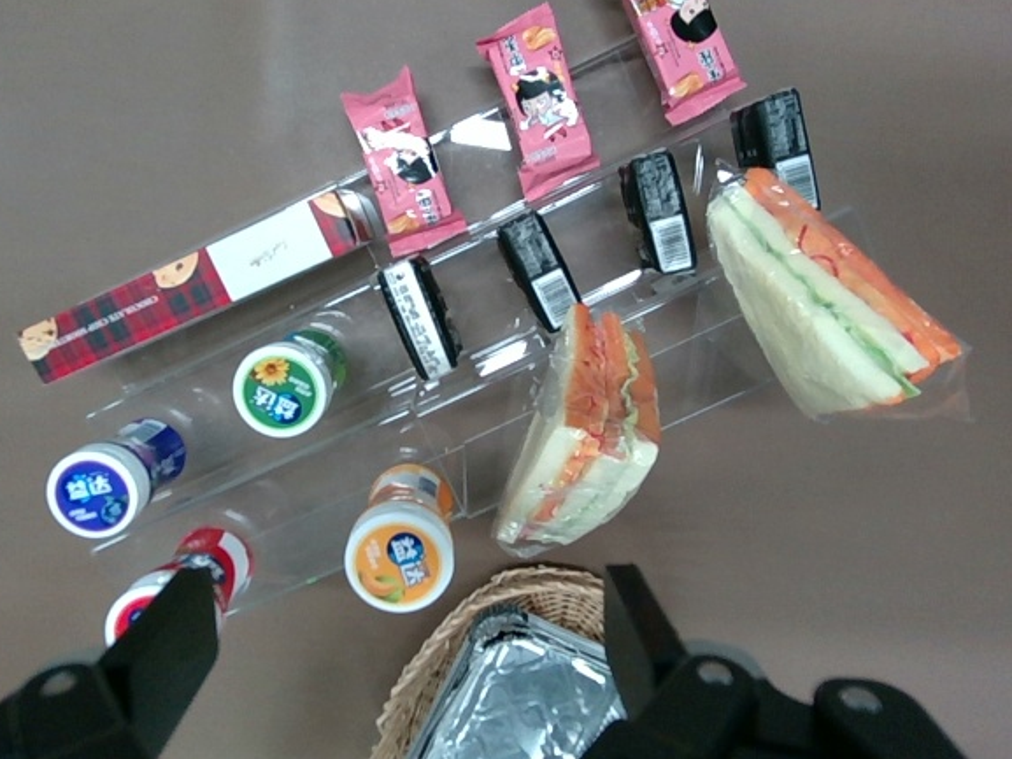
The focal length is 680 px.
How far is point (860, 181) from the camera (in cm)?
53.6
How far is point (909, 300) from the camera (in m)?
0.320
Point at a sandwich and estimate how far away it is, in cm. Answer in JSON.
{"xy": [849, 344], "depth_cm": 31.3}
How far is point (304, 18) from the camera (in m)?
0.526
